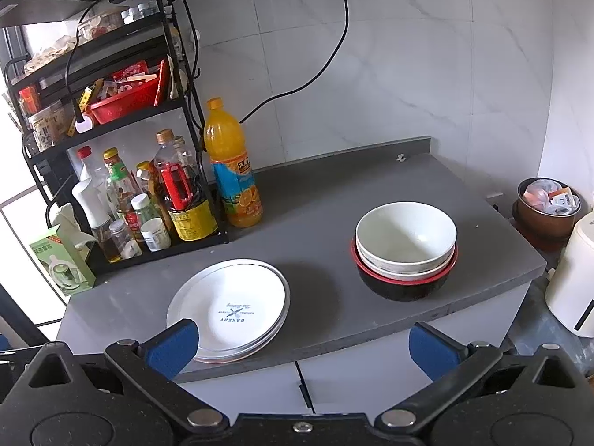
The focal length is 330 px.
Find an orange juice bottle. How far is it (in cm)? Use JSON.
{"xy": [226, 148], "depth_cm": 61.0}
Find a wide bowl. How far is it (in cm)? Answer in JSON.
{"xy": [402, 236], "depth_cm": 54.0}
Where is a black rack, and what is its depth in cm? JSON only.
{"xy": [144, 39], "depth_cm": 57.0}
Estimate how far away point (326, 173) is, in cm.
86.5
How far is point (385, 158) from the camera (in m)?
0.871
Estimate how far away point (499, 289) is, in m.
0.508
